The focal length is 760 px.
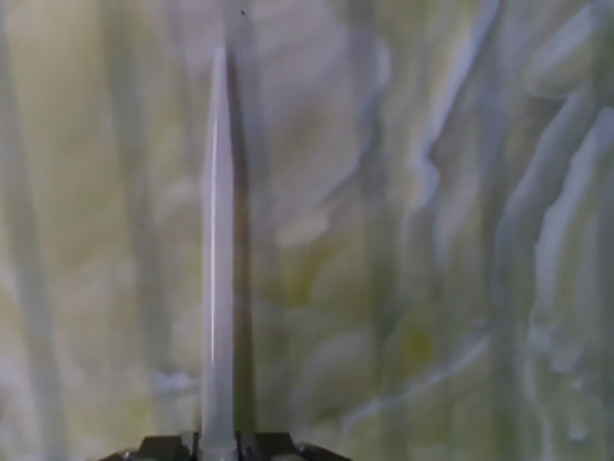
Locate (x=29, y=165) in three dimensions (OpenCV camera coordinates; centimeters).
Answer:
(-9.1, -2.1, 24.4)

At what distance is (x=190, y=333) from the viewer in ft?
0.854

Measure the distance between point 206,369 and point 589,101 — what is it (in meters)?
0.158

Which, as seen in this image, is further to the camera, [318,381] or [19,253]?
[318,381]

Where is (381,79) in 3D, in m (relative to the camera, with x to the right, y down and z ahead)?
(0.024, -0.050, 0.256)

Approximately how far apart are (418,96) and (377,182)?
3.1 centimetres

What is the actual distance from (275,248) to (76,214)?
0.068 m

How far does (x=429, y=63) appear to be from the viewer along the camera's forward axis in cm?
25.7

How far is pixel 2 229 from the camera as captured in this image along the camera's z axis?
246 mm

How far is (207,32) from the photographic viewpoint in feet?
0.805

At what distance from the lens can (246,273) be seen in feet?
0.853

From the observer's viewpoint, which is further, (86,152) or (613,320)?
(613,320)

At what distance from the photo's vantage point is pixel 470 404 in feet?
0.914

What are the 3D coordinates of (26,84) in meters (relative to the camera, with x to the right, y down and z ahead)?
(-0.091, -0.047, 0.239)

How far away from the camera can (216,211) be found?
0.255 m

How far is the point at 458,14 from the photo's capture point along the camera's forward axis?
0.256 metres

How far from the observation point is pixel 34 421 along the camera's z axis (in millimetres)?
258

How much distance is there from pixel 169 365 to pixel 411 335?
86 mm

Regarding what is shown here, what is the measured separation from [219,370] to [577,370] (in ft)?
0.417
